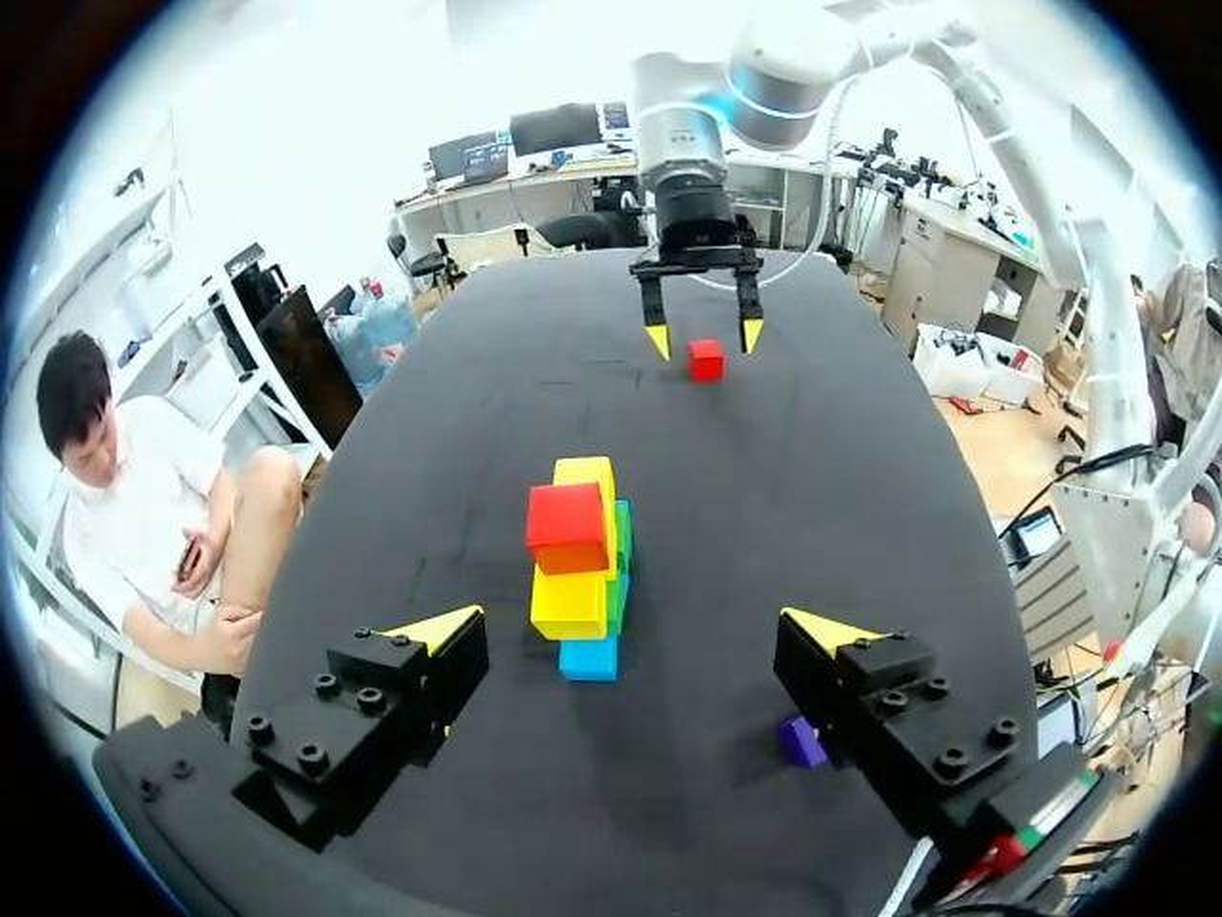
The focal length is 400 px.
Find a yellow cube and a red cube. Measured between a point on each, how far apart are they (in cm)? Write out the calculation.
Yellow cube: at (566, 602), depth ≈ 16.7 cm
Red cube: at (566, 533), depth ≈ 15.8 cm
Gap in the image plane ≈ 3.3 cm
Depth gap = 16.7 - 15.8 = 0.9 cm
Distance = sqrt(gap in the image plane^2 + depth gap^2) = sqrt(3.3^2 + 0.9^2) = 3.4 cm
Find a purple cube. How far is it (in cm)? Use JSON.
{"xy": [799, 740], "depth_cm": 16.4}
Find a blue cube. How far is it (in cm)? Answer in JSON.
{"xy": [587, 660], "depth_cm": 20.5}
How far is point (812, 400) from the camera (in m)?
0.37
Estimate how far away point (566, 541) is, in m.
0.16
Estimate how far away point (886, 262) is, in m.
2.11
